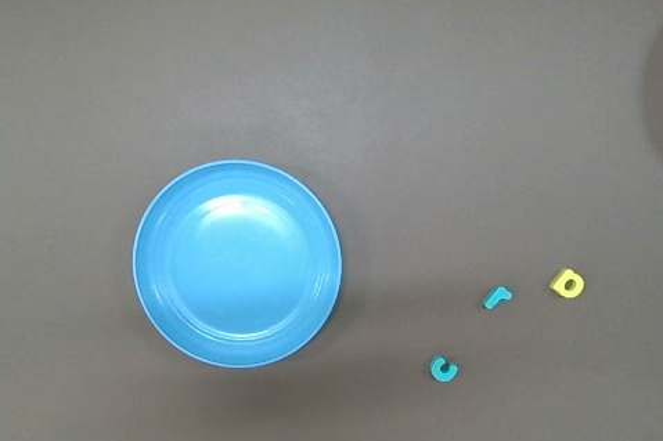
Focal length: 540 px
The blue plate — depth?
It's 0.521 m away.
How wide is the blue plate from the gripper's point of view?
0.196 m
